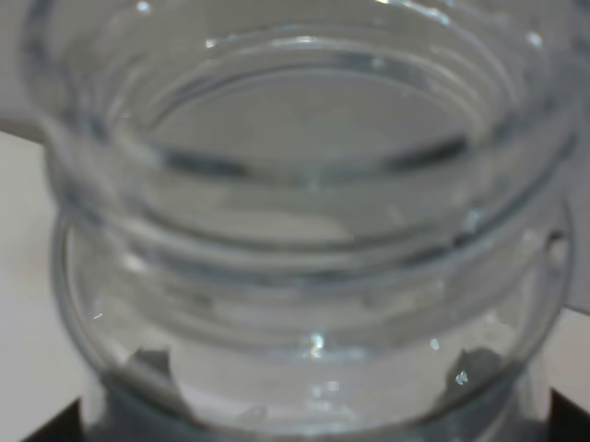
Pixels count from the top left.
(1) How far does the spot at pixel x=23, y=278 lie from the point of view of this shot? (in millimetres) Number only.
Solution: 309
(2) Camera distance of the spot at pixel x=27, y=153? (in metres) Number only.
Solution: 0.380
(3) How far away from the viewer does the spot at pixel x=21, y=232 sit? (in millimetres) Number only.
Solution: 332
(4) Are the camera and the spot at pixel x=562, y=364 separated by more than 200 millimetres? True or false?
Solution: true
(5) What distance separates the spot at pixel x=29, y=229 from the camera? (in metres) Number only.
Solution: 0.334
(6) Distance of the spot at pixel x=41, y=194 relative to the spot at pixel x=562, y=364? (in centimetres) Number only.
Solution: 31.1
